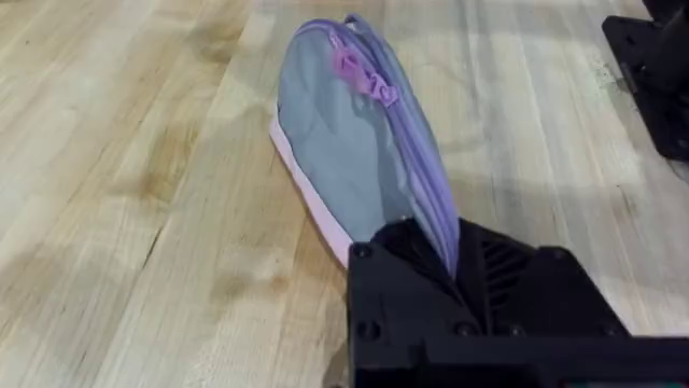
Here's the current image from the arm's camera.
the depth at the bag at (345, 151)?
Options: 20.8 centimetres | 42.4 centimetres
20.8 centimetres
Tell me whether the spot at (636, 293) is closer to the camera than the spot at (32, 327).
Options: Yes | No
No
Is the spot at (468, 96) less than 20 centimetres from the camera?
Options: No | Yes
No
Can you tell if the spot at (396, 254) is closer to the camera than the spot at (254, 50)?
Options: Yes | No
Yes
